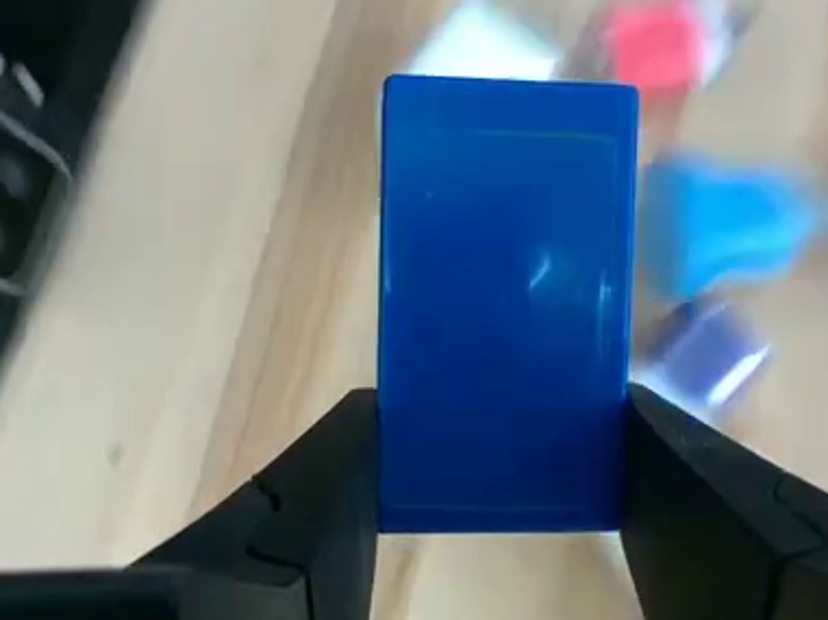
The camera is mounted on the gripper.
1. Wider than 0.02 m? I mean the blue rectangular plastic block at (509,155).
yes
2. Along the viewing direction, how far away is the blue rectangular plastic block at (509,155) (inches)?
3.9
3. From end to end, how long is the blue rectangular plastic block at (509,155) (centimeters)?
6.4
